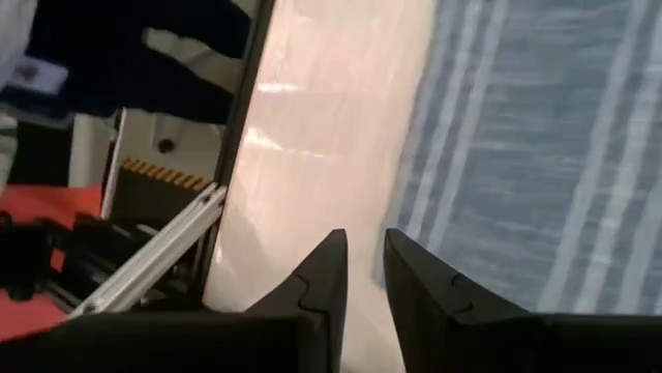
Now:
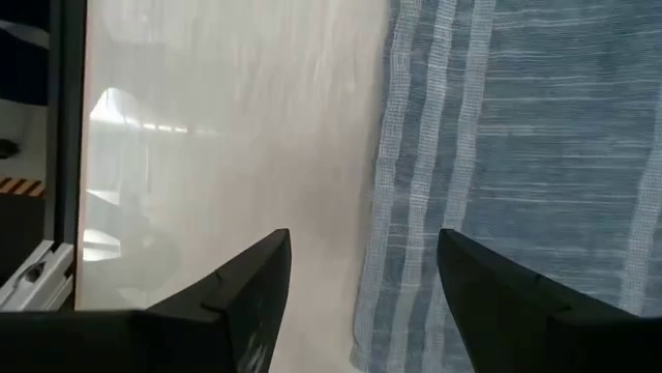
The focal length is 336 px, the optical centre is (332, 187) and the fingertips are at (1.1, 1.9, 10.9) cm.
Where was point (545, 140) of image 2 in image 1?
[514, 154]
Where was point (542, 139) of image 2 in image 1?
[512, 153]
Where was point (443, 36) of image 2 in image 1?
[455, 84]
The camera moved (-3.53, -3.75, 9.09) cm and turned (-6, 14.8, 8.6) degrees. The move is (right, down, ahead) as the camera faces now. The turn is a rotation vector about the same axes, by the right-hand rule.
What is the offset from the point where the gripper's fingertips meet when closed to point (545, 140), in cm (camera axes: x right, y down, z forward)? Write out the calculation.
Same point in image 1: (514, 154)
Lens distortion: small
Without the rotation = (514, 154) rotated by (6, -14.8, -8.6) degrees = (407, 104)
Disparity in x = 407 − 545 = -138 px
Pixels from centre = 407 − 332 = 75 px
Depth = (focal length × move right − pixels from centre × move ahead) ÷ disparity = (336 × (-3.53) − 75 × 9.09) ÷ (-138) = (-1186.08 − 681.75) ÷ (-138) = -1867.83 ÷ (-138) = 13.5 cm
Right of the camera = (x − centre x) × depth ÷ focal length = (545 − 332) × 13.5 ÷ 336 = 8.6 cm
Down from the camera = (y − centre y) × depth ÷ focal length = (140 − 187) × 13.5 ÷ 336 = -1.9 cm
Offset = (right, down, depth) − fingertips = (8.6, -1.9, 13.5) − (1.1, 1.9, 10.9) = (7.5, -3.8, 2.6) cm
Is that point where the fingertips would close? no
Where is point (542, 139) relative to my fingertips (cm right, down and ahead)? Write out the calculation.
Same point in image 1: (512, 153)
Lens distortion: small
Without the rotation = (512, 153) rotated by (6, -14.8, -8.6) degrees = (406, 103)
Disparity in x = 406 − 542 = -136 px
Pixels from centre = 406 − 332 = 74 px
Depth = (focal length × move right − pixels from centre × move ahead) ÷ disparity = (336 × (-3.53) − 74 × 9.09) ÷ (-136) = (-1186.08 − 672.66) ÷ (-136) = -1858.74 ÷ (-136) = 13.7 cm
Right of the camera = (x − centre x) × depth ÷ focal length = (542 − 332) × 13.7 ÷ 336 = 8.6 cm
Down from the camera = (y − centre y) × depth ÷ focal length = (139 − 187) × 13.7 ÷ 336 = -2.0 cm
Offset = (right, down, depth) − fingertips = (8.6, -2.0, 13.7) − (1.1, 1.9, 10.9) = (7.5, -3.9, 2.8) cm
Is that point where the fingertips would close? no
